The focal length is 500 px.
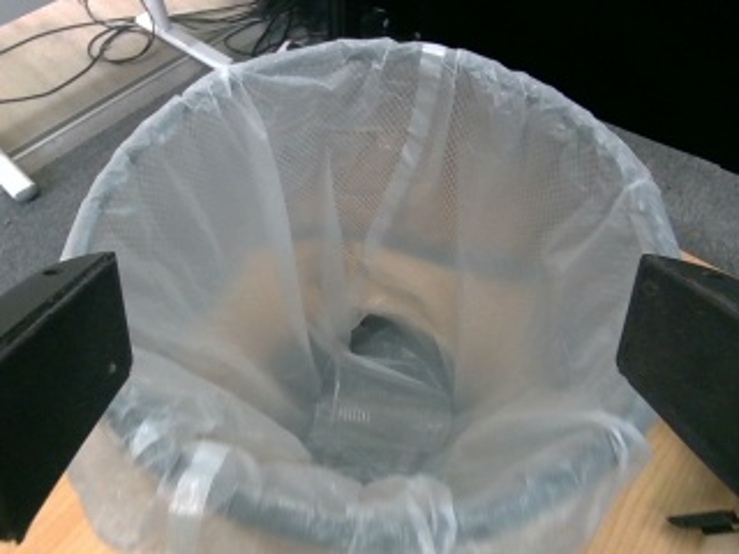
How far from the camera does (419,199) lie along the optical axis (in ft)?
1.074

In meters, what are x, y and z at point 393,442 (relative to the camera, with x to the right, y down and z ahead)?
(0.019, 0.134, 0.407)

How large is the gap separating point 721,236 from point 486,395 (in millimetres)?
1292

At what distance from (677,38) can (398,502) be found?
1.280 metres

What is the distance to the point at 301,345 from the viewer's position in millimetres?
380

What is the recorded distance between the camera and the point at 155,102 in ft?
5.360

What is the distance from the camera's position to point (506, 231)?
11.80 inches

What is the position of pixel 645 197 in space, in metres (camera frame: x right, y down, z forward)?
(0.111, -0.032, 0.207)

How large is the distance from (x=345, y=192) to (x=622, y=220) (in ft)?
0.568

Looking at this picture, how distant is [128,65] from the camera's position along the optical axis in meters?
1.748

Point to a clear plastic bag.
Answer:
(372, 208)

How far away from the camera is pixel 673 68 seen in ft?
3.734

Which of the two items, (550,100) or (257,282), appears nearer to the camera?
(550,100)

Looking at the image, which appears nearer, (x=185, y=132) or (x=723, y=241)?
(x=185, y=132)

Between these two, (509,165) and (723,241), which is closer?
(509,165)

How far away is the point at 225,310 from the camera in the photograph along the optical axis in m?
0.298

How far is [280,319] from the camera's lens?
355mm

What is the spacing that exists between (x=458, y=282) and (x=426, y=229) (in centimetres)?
4.9
